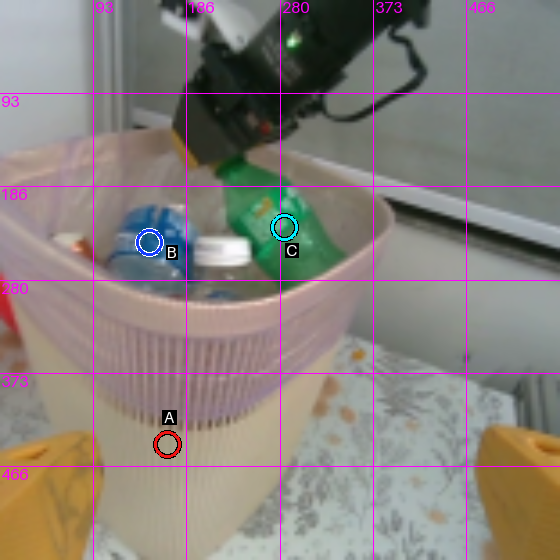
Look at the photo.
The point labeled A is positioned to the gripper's left.
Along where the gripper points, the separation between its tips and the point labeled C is 26.0 centimetres.
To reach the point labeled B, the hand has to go left.
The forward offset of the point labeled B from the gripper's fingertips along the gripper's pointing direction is 24.1 centimetres.
